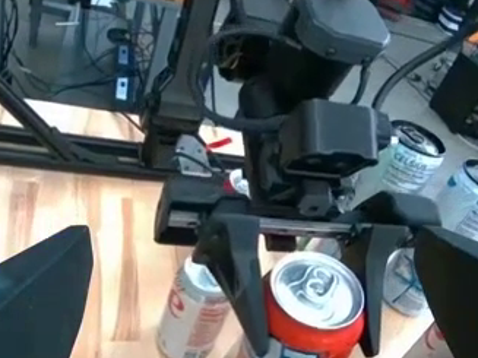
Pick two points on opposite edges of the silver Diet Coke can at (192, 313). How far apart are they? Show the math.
Physical size ≈ 5.8 cm
Opposite edges: (167, 302), (220, 326)
Apparent size = √((220 - 167)² + (326 - 302)²) = 58 px
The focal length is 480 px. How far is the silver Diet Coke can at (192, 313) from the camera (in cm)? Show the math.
Distance from the camera = focal length × physical size / apparent size = 480 × 5.8 / 58 = 48.0 cm
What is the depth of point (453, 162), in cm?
290.5
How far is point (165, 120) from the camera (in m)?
0.68
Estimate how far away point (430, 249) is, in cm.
10.3
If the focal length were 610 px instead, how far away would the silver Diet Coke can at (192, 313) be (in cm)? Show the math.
Distance from the camera = focal length × physical size / apparent size = 610 × 5.8 / 58 = 61.0 cm
